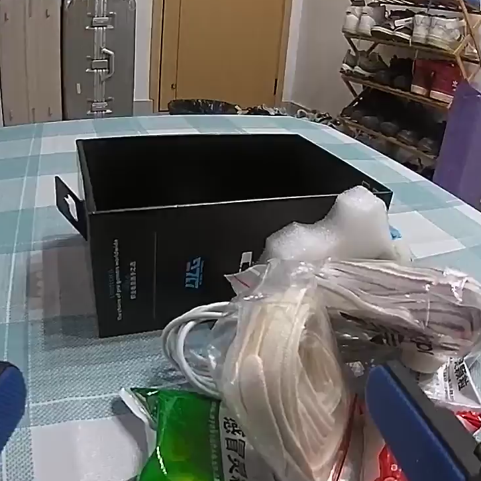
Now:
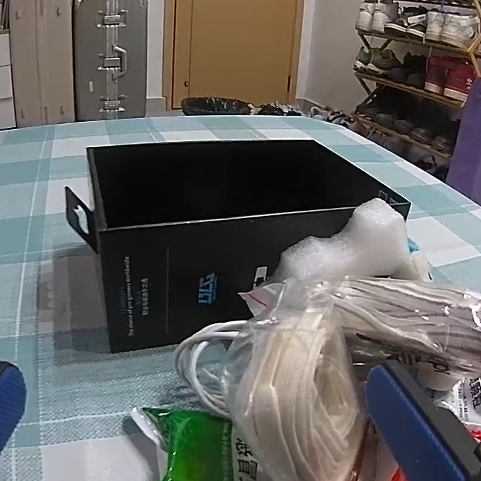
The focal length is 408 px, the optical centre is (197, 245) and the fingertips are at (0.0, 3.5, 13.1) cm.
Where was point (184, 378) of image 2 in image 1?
[172, 360]
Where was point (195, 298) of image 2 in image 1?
[182, 283]
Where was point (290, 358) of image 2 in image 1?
[274, 331]
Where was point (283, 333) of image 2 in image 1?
[267, 306]
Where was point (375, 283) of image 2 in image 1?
[357, 264]
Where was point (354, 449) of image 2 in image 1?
[341, 426]
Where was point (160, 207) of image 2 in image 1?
[147, 195]
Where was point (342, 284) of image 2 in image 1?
[325, 265]
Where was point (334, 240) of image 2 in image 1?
[317, 226]
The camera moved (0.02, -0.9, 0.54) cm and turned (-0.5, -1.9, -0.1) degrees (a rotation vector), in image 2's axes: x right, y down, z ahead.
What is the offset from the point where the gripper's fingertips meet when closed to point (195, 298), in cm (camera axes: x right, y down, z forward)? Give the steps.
Match in image 1: (182, 283)
Lens distortion: small
Corrected for the turn = (182, 283) rotated by (0.5, 1.9, 0.1) degrees = (195, 279)
Shift in y = 279 - 298 = -19 px
Pixels from centre = 279 - 245 = 34 px
Depth = (focal length * move down - pixels from centre * move ahead) / shift = (408 * (-0.9) - 34 * 0.54) / (-19) = (-367.2 - 18.36) / (-19) = -385.56 / (-19) = 20.3 cm
Right of the camera = (x - centre x) * depth / focal length = (195 - 197) * 20.3 / 408 = -0.1 cm
Down from the camera = (y - centre y) * depth / focal length = (298 - 245) * 20.3 / 408 = 2.6 cm
Offset = (right, down, depth) - fingertips = (-0.1, 2.6, 20.3) - (0.0, 3.5, 13.1) = (-0.1, -0.9, 7.2) cm
Between the fingers? no
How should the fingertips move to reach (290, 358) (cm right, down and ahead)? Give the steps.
Match in image 1: (274, 331)
Lens distortion: too large to triangulate
Depth by eye ~ 12.1 cm
Right of the camera ~ 2.9 cm
Down from the camera ~ 3.5 cm
Offset = (right, down, depth) - fingertips = (2.9, 3.5, 12.1) - (0.0, 3.5, 13.1) = (2.9, 0.0, -1.0) cm
Between the fingers? maybe
